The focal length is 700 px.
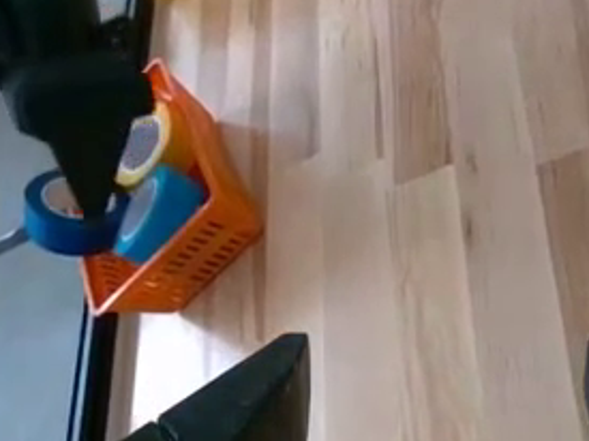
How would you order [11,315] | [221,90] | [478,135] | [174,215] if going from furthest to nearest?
1. [11,315]
2. [221,90]
3. [174,215]
4. [478,135]

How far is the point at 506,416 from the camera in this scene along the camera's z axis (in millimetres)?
297

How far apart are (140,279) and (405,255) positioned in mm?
159

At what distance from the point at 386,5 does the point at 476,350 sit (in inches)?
9.59

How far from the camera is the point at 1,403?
2.239 metres

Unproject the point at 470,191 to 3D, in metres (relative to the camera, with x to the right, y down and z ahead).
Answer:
(0.092, -0.015, 0.356)

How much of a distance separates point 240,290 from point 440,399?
164 mm

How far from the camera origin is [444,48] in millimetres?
406

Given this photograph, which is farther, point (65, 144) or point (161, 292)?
point (161, 292)

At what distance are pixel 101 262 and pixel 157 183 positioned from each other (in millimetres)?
70

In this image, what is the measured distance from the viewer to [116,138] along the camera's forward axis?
38.5cm

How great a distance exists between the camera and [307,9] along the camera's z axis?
1.667ft

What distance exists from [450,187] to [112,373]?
276mm

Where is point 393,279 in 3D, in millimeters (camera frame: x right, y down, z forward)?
(53, 32, 368)

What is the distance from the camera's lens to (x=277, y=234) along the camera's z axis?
441 millimetres

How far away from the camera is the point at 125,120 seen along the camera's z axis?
344 millimetres

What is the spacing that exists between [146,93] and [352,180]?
0.432 ft

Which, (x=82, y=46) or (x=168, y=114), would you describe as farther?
(x=168, y=114)

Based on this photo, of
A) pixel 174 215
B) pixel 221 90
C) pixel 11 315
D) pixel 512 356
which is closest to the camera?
pixel 512 356

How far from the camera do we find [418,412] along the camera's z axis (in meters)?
0.328

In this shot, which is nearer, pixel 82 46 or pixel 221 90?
pixel 82 46

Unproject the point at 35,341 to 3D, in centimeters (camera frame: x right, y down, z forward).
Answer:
(-78.4, 37.6, 224.4)

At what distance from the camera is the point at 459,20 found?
406mm
